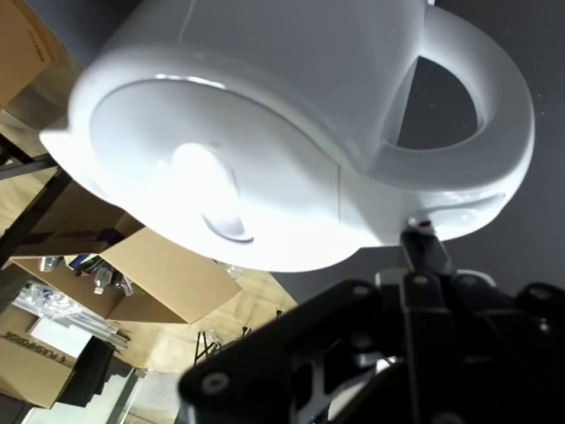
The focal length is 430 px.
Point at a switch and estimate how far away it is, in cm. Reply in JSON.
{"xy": [449, 218], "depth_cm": 15.4}
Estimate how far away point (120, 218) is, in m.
1.611
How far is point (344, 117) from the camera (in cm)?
13.5
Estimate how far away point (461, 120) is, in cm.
33.8
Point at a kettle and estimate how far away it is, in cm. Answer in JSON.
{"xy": [282, 88], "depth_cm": 12.5}
